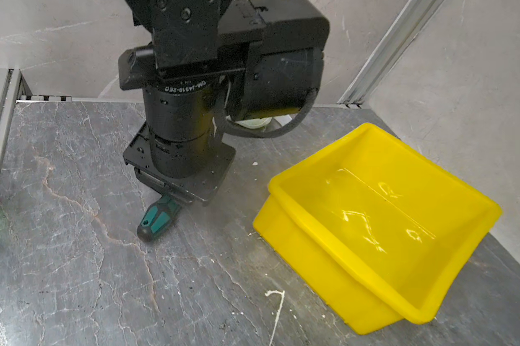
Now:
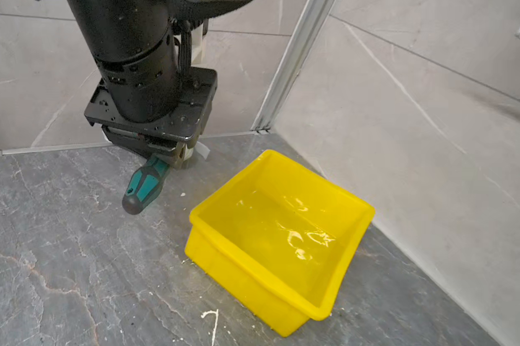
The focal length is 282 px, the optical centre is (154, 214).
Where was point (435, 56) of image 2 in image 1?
out of view
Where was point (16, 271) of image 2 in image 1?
[79, 215]
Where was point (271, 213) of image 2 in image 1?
[356, 197]
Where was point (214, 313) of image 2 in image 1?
[280, 294]
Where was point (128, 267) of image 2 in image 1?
[191, 230]
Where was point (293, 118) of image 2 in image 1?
[397, 93]
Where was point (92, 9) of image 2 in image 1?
moved
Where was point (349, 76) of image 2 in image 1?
[490, 41]
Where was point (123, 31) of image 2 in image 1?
moved
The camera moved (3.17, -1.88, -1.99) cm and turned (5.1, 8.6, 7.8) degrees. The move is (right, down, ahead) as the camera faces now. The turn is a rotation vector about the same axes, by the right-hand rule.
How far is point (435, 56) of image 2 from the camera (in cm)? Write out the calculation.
Same point in image 1: out of view, so can't triangulate
Depth ≈ 42.7 cm
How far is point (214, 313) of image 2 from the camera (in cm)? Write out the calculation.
Same point in image 1: (280, 294)
Lens distortion: small, but non-square pixels can throw off triangulation
Depth ≈ 35.2 cm
